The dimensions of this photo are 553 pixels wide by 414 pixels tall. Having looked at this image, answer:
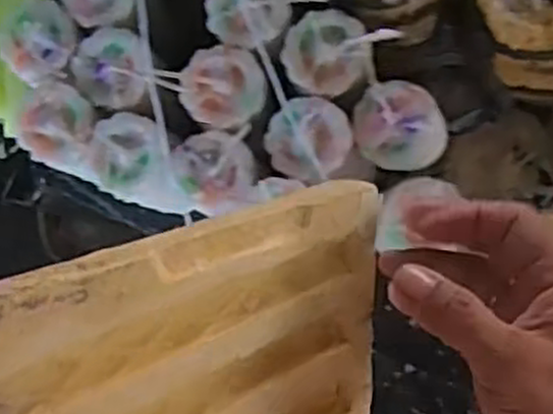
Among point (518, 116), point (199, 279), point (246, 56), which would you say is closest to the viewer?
point (199, 279)

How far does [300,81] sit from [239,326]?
0.223 meters

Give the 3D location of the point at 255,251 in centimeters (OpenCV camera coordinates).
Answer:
(-0.9, 2.0, 33.6)

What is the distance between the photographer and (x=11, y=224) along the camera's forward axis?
0.775m

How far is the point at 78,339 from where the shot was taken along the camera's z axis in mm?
284

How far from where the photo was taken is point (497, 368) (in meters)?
0.321

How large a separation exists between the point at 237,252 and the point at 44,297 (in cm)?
9.2

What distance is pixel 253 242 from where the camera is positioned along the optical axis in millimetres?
334

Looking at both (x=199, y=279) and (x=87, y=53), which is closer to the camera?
(x=199, y=279)

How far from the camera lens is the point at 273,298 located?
35.6 cm

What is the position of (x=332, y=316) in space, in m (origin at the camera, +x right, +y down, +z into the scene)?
(0.028, 0.055, 0.386)

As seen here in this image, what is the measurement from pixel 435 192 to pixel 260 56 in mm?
140

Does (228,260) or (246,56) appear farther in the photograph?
(246,56)

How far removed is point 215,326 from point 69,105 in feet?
0.823

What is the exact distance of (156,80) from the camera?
0.515m

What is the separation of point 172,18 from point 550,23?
28.2 centimetres

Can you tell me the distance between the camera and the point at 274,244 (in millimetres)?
343

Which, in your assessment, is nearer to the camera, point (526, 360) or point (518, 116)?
point (526, 360)

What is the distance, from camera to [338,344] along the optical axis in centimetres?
39.5

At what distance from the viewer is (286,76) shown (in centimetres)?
51.7

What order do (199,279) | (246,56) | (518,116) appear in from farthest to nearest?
(518,116), (246,56), (199,279)

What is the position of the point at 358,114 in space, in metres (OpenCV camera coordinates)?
(0.052, -0.056, 0.506)

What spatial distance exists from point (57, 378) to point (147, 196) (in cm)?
24.9
